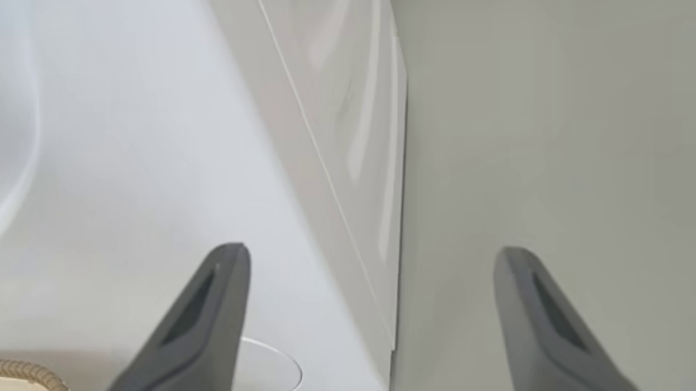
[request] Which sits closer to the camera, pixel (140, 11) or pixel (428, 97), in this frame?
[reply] pixel (140, 11)
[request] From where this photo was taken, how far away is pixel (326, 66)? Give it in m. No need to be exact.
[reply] around 0.38 m
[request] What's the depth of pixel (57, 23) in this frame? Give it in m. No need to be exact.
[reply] around 0.24 m
